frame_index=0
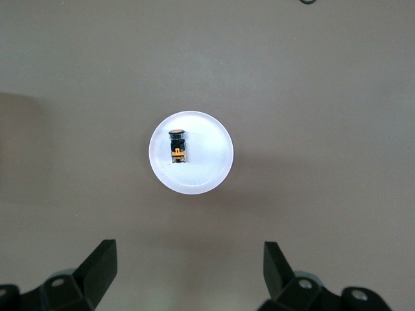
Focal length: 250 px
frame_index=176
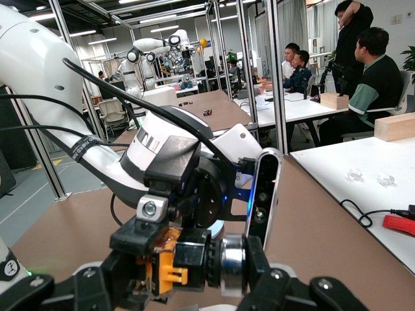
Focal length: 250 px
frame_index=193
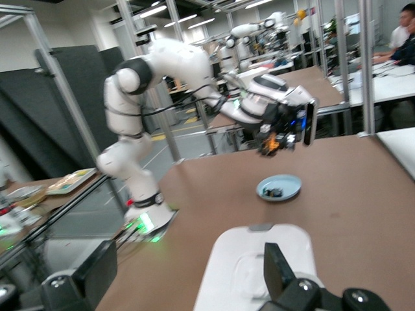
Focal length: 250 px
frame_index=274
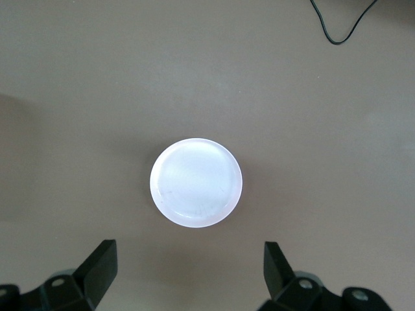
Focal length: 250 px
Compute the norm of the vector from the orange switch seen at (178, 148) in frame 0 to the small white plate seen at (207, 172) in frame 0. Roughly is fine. Approx. 9 cm.
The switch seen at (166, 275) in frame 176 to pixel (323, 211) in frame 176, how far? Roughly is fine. Approx. 76 cm.
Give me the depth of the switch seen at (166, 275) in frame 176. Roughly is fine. Approx. 15 cm.
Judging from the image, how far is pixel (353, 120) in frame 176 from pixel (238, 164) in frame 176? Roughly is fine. Approx. 201 cm.
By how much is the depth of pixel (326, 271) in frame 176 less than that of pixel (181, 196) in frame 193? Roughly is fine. 68 cm.
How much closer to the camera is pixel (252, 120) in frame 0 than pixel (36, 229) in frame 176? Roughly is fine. 49 cm.
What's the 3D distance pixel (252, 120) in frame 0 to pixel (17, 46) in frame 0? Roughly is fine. Approx. 53 cm.
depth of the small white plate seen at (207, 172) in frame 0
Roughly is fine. Approx. 57 cm.
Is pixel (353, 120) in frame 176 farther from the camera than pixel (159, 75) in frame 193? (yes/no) Yes.
